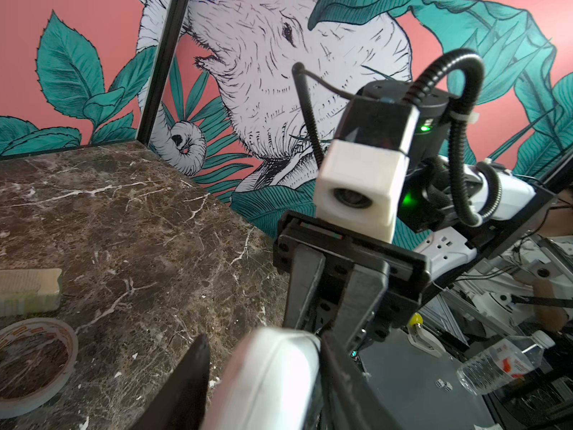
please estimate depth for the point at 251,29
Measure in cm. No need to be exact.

63 centimeters

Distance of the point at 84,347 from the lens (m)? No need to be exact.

0.30 meters

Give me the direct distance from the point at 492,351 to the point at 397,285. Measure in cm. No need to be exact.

75 centimeters

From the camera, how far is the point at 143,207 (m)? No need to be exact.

0.54 meters

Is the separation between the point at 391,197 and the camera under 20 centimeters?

yes

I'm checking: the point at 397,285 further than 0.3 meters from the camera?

no

